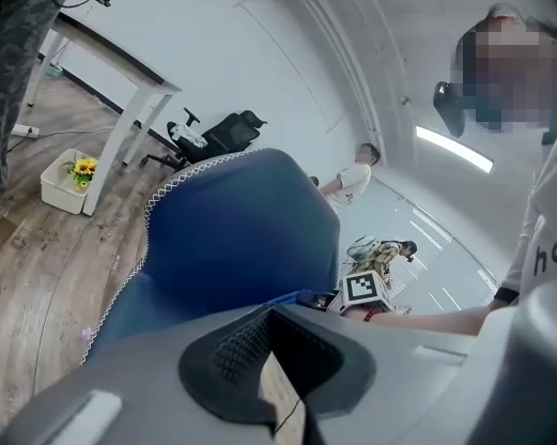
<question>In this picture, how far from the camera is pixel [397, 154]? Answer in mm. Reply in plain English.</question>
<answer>Measured from the camera, pixel [397, 154] is 3215 millimetres away.</answer>
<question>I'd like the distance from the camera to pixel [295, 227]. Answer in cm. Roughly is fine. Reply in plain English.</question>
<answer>Seen from the camera, pixel [295, 227] lies at a depth of 34 centimetres.</answer>
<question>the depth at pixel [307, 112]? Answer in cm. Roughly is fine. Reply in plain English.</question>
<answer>Relative to the camera, pixel [307, 112] sits at a depth of 245 centimetres.</answer>
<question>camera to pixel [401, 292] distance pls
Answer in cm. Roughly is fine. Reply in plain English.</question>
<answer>The distance from the camera to pixel [401, 292] is 221 centimetres.</answer>
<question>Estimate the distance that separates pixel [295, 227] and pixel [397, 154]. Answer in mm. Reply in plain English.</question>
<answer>Measured point to point, pixel [295, 227] and pixel [397, 154] are 4335 millimetres apart.</answer>
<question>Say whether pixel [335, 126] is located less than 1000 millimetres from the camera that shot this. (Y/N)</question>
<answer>N</answer>
